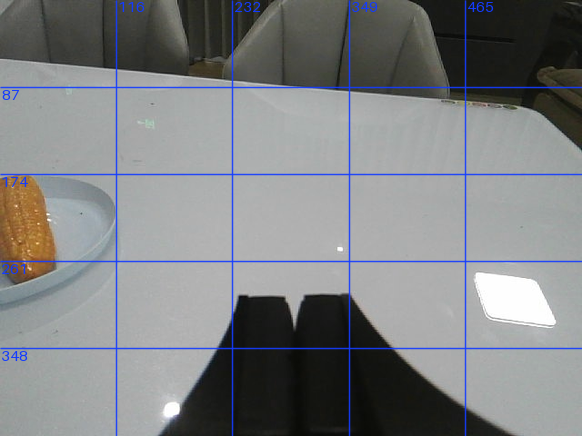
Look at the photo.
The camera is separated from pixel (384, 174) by 56.0 centimetres.
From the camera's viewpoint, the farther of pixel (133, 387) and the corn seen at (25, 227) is the corn seen at (25, 227).
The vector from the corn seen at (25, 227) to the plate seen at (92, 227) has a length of 6.9 centimetres.
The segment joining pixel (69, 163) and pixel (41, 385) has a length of 32.4 centimetres.
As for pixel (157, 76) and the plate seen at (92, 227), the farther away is pixel (157, 76).
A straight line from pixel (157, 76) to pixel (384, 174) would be 52.8 centimetres long.
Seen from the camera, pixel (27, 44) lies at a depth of 108.1 centimetres.
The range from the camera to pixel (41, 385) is 27.9 centimetres.
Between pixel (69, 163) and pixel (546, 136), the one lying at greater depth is pixel (546, 136).
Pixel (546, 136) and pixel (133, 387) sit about 69.7 centimetres from each other.
